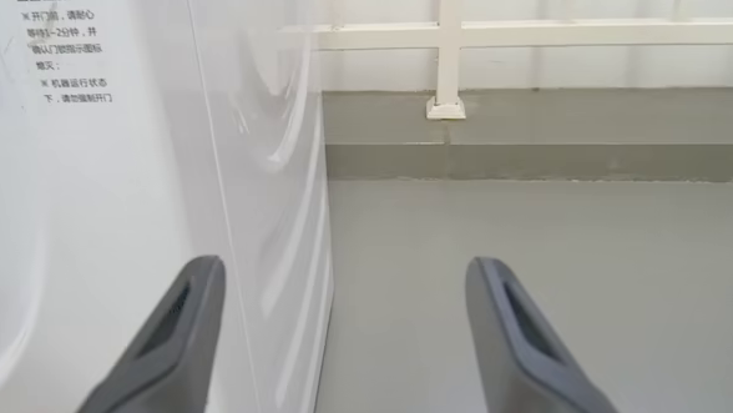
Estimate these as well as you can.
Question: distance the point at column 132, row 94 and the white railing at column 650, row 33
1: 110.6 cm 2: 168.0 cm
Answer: 1

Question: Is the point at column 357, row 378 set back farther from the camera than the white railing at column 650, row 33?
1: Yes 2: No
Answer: 2

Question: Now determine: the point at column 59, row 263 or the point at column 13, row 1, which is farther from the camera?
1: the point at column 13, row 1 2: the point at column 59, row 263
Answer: 2

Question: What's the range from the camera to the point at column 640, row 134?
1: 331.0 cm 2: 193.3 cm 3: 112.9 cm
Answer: 3

